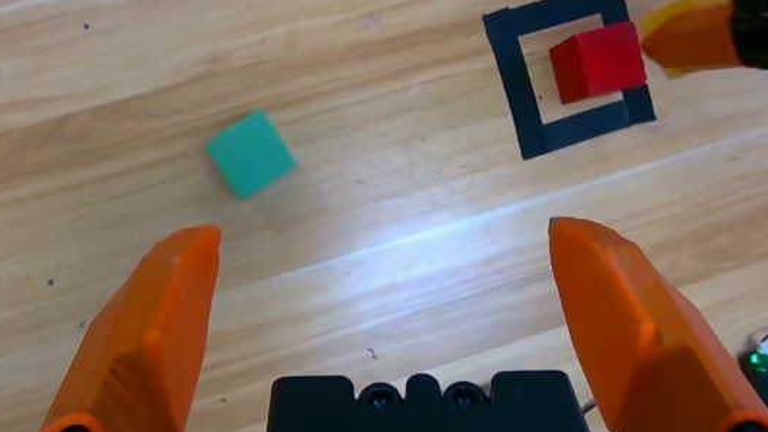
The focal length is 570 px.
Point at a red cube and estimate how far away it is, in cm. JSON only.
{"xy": [597, 61], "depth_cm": 35.0}
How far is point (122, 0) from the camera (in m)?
0.37
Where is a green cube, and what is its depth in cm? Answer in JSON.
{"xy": [249, 152], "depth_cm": 33.6}
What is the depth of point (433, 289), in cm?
38.7
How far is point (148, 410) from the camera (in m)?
0.10
